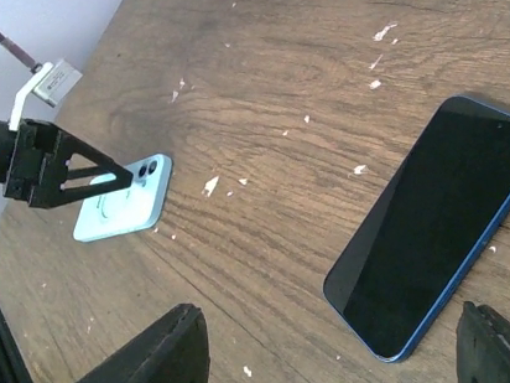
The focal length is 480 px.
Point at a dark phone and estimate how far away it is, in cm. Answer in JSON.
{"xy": [469, 165], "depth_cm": 26.5}
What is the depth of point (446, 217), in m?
0.26
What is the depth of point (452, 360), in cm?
23.7
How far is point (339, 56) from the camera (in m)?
0.39
